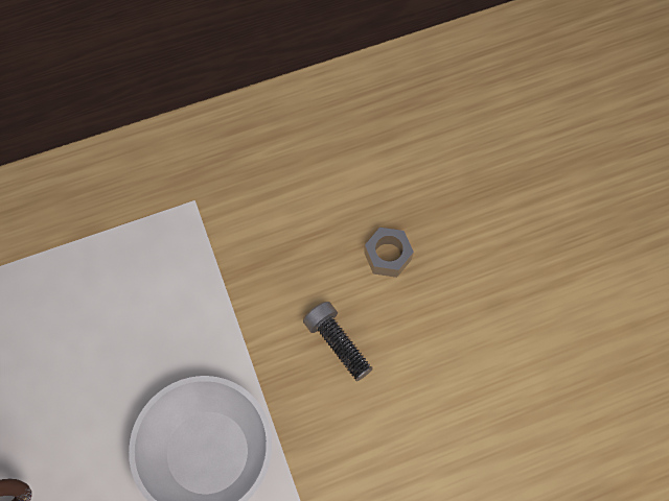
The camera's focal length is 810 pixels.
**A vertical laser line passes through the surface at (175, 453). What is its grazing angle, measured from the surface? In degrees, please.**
90

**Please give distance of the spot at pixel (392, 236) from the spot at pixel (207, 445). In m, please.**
0.20

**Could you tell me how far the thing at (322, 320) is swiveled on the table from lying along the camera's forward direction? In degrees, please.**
37

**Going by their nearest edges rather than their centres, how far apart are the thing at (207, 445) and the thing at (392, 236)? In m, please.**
0.13

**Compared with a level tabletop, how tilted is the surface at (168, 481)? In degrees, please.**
55

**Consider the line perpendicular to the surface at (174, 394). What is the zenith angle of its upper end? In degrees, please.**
70

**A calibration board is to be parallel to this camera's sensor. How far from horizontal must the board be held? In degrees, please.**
21

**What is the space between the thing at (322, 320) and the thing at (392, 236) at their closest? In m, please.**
0.04

